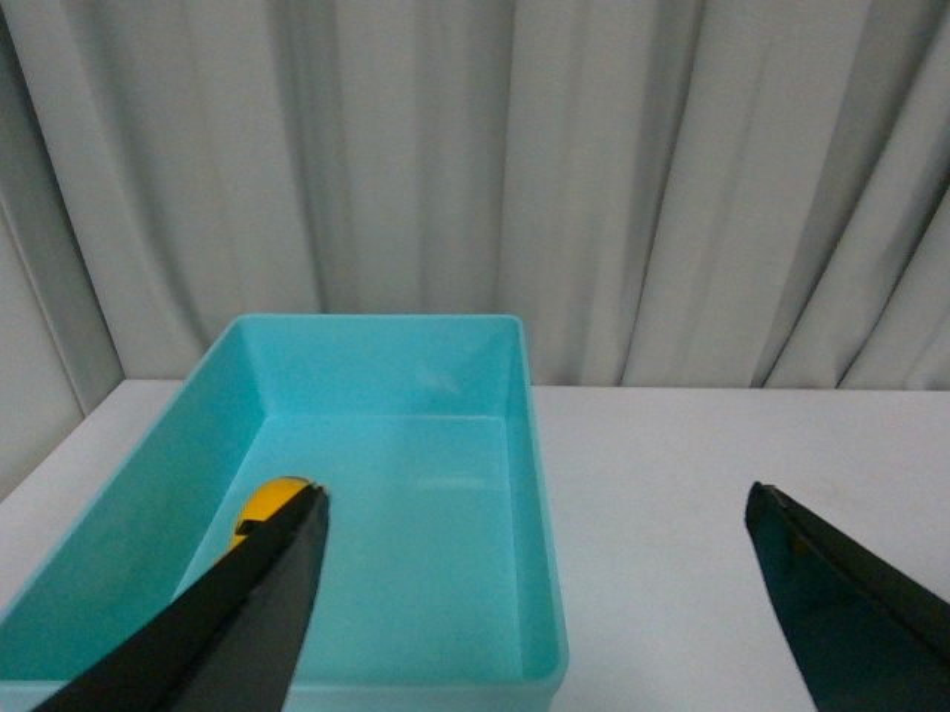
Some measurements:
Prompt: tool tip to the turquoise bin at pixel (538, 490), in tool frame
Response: right: 25 mm, down: 144 mm, forward: 160 mm

